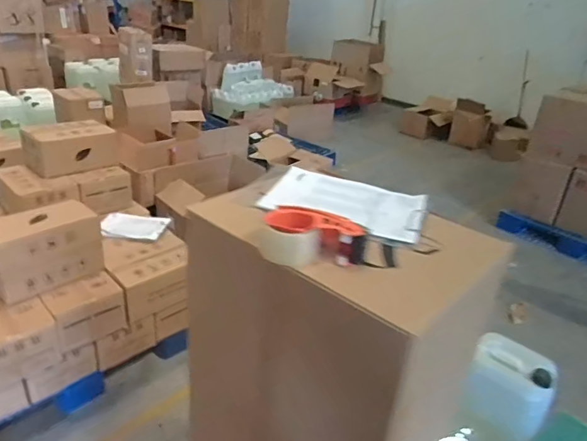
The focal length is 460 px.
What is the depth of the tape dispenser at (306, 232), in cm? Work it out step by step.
Edges: (258, 232), (365, 244)
Real span ≈ 16.5 cm
Span in pixels = √((365 - 258)² + (244 - 232)²) = 108 px
Depth = focal length · real span / span in pixels = 460 · 16.5 / 108 = 70.3 cm
